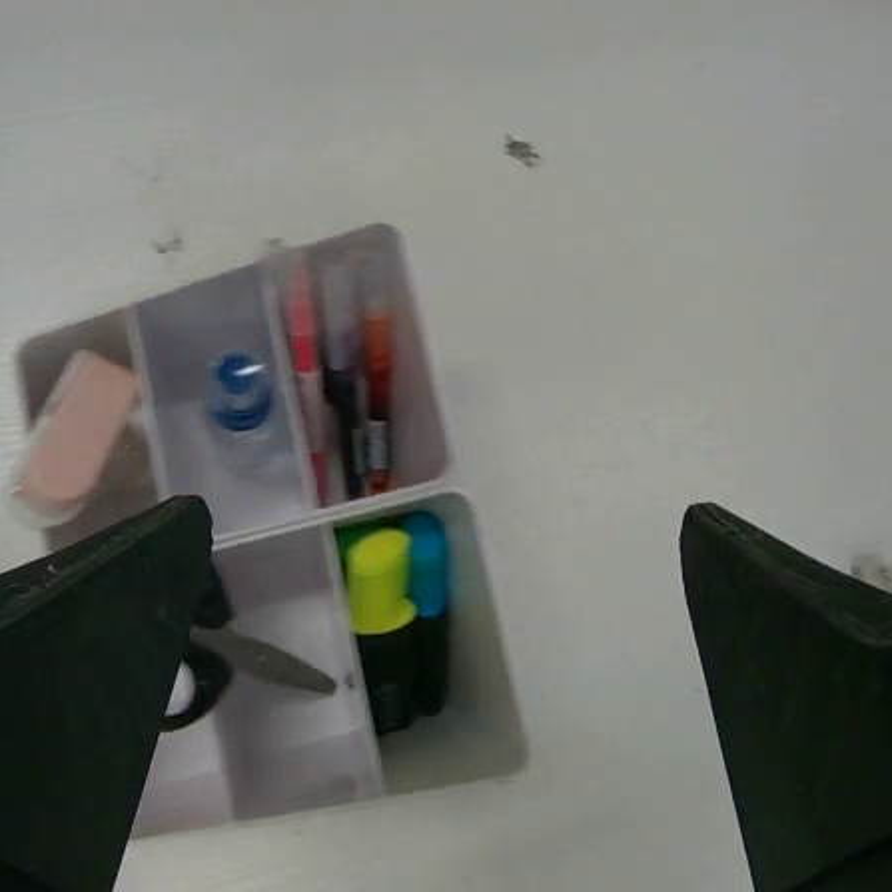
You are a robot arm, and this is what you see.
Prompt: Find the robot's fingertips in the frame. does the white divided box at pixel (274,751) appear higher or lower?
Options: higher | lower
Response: lower

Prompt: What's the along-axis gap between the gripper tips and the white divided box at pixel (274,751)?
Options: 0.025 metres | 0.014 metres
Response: 0.025 metres

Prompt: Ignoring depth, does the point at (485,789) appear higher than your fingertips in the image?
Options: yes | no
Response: no

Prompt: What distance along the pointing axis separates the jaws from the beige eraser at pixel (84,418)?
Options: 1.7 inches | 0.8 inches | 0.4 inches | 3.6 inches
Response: 3.6 inches

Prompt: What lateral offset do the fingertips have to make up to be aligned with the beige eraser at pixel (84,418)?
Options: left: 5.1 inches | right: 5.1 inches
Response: left: 5.1 inches

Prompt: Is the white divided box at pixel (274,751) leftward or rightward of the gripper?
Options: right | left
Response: left

